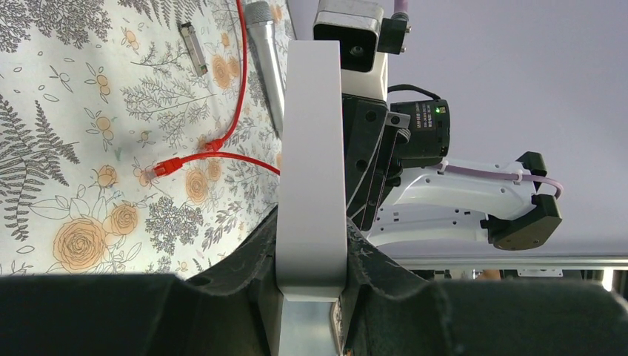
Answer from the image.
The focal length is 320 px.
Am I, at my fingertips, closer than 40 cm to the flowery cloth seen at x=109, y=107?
yes
